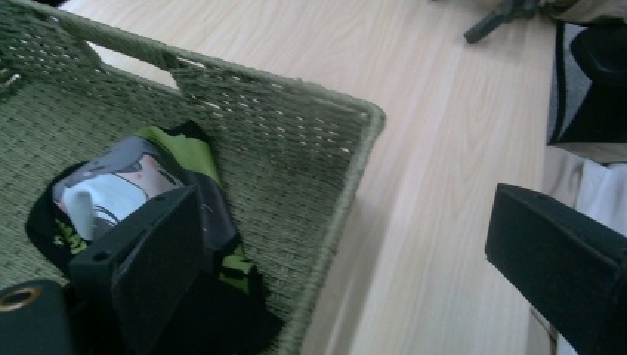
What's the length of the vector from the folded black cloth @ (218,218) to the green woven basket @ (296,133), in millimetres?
~97mm
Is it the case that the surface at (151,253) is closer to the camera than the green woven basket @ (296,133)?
yes
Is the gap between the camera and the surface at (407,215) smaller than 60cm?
yes
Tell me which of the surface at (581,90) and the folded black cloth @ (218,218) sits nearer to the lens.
the folded black cloth @ (218,218)
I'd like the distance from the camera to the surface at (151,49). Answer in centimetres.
~20.9cm
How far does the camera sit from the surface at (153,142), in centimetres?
~26.2cm
